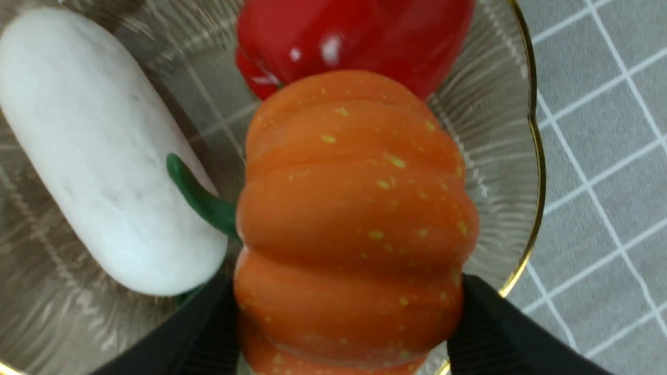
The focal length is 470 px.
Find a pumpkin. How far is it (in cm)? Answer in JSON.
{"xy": [357, 220], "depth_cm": 8.6}
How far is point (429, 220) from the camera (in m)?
0.089
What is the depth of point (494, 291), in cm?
10.5
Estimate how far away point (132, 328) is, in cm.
20.8
